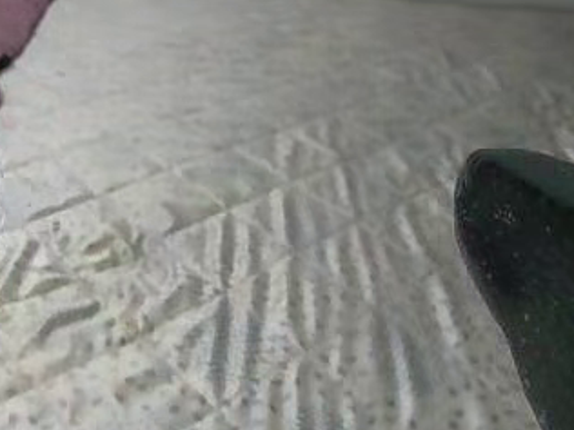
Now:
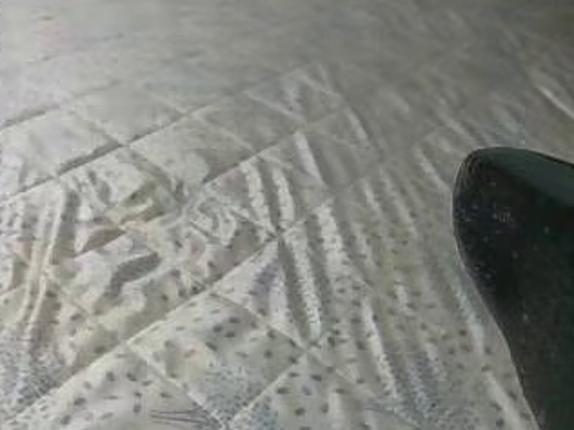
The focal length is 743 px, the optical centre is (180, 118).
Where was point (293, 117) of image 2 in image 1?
[276, 174]
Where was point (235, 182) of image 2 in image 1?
[195, 237]
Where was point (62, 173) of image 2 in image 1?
[29, 221]
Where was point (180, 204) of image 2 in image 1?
[137, 256]
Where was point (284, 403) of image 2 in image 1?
out of view
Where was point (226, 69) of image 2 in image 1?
[221, 125]
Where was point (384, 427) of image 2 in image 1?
out of view
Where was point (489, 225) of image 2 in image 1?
on the gripper
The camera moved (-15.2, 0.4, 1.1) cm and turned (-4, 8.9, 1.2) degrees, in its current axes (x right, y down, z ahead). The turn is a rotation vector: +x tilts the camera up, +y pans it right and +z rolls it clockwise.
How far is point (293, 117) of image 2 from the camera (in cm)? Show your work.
Match in image 1: (276, 174)
Lens distortion: small
Corrected for the turn = (276, 174) rotated by (4, -8.9, -1.2) degrees = (161, 121)
Parallax in x = 161 - 293 = -132 px
Pixels from centre = 161 - 180 = -19 px
Depth = (focal length × move right - pixels from centre × move ahead) / parallax = (743 × (-15.2) - (-19) × 1.1) / (-132) = (-11293.6 - (-20.9)) / (-132) = -11272.7 / (-132) = 85.4 cm
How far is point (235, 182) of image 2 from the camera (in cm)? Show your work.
Match in image 1: (195, 237)
Lens distortion: small
Corrected for the turn = (195, 237) rotated by (4, -8.9, -1.2) degrees = (81, 186)
Parallax in x = 81 - 235 = -154 px
Pixels from centre = 81 - 180 = -99 px
Depth = (focal length × move right - pixels from centre × move ahead) / parallax = (743 × (-15.2) - (-99) × 1.1) / (-154) = (-11293.6 - (-108.9)) / (-154) = -11184.7 / (-154) = 72.6 cm
